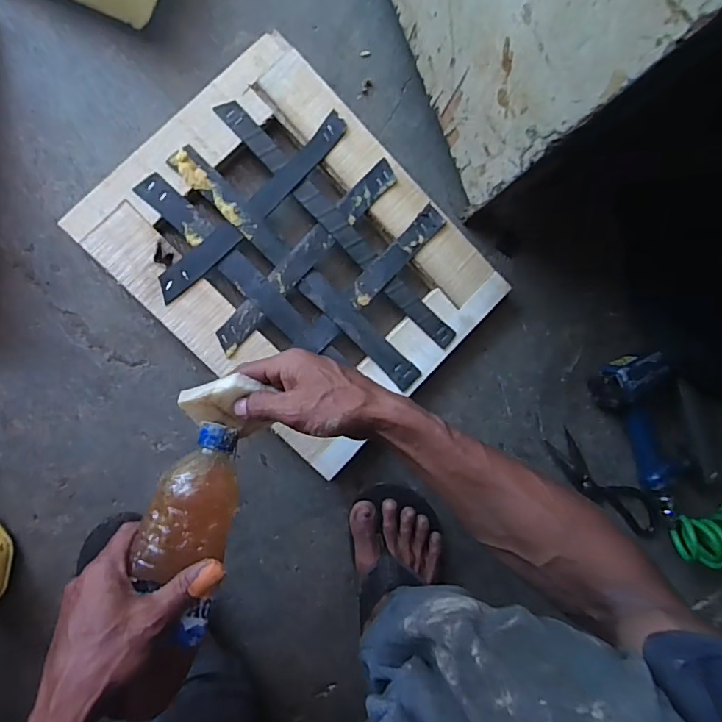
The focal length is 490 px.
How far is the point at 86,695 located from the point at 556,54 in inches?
20.83

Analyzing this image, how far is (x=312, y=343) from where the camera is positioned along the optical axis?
0.54 meters

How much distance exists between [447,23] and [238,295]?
0.33 meters

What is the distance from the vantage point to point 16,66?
1.618ft

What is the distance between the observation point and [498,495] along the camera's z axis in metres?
0.37

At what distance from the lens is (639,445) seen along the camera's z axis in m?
0.62

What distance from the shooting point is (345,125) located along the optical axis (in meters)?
0.54

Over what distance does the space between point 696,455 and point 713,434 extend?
0.04 m

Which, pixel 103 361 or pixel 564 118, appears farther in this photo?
pixel 103 361

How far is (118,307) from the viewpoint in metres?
0.53

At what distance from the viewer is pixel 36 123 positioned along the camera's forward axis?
50.2 centimetres

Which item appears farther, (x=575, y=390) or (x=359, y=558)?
(x=575, y=390)

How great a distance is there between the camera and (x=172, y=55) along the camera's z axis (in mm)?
527

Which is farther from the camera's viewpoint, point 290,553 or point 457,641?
point 290,553

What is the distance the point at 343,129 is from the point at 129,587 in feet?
1.60

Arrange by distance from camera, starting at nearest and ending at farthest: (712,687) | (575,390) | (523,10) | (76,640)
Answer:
1. (712,687)
2. (76,640)
3. (523,10)
4. (575,390)

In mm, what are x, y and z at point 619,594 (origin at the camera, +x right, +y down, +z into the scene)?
(174, 158, 340)

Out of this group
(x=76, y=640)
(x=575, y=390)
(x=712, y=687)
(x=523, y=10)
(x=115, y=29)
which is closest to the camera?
(x=712, y=687)

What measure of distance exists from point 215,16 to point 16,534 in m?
0.60

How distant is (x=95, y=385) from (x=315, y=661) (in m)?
0.41

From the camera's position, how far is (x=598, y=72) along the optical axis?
323mm

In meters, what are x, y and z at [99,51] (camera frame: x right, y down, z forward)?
(-0.280, -0.331, 0.511)

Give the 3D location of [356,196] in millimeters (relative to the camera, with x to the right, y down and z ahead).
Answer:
(-6, -184, 549)
